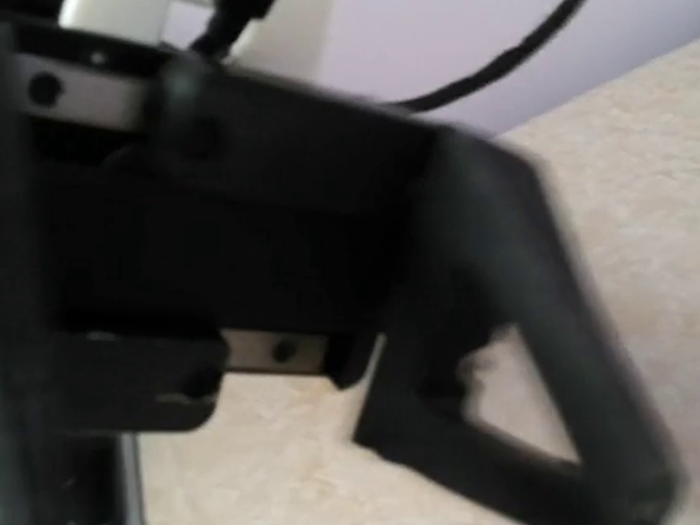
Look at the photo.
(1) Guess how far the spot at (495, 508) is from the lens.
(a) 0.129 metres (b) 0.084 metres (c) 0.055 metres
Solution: a
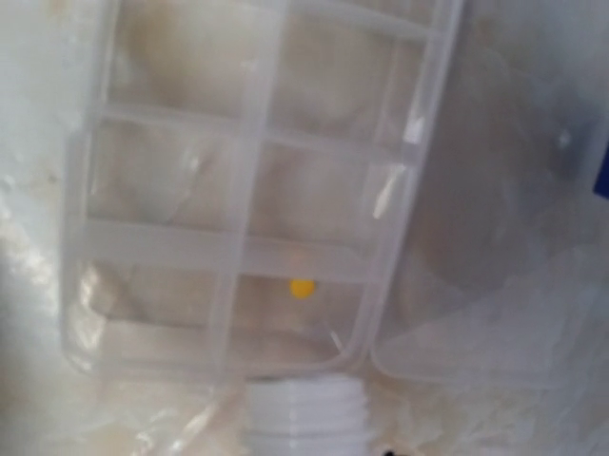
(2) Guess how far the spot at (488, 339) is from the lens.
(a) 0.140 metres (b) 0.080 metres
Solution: a
